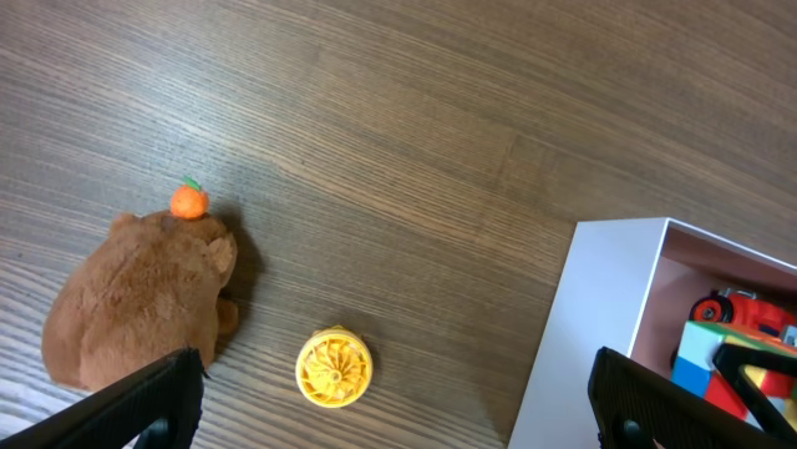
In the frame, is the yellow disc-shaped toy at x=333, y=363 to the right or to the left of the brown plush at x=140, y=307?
Right
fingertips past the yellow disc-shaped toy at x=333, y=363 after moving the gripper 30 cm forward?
Yes
